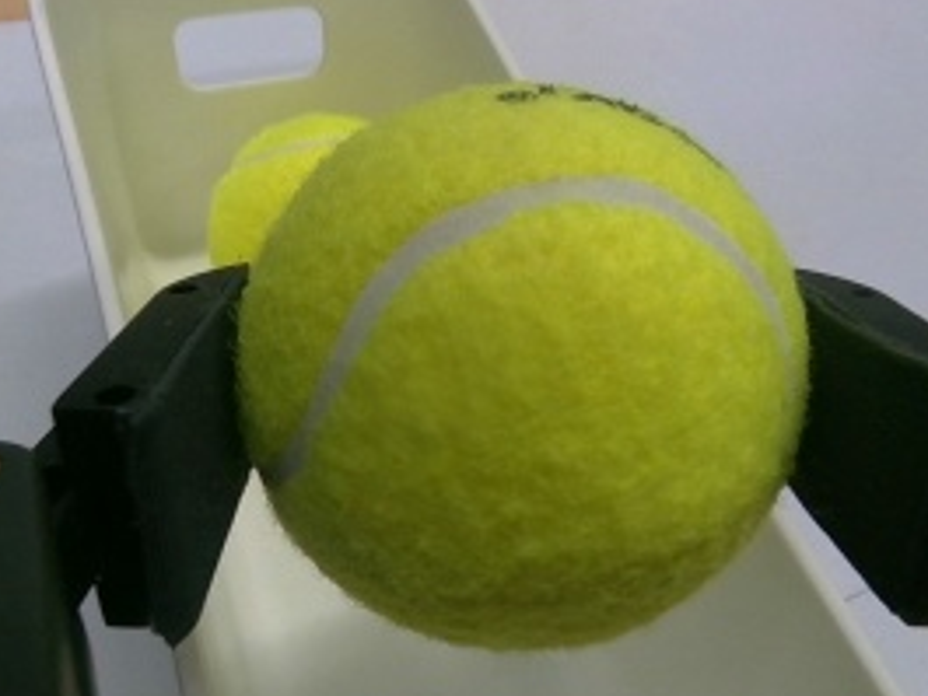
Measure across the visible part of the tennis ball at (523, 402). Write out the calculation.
True size ≈ 5.4 cm
Endpoints: (523, 85), (523, 648)
Size in pixels = 648 - 85 = 563 px
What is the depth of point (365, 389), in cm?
6.3
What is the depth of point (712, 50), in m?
0.347
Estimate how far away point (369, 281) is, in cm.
6.3
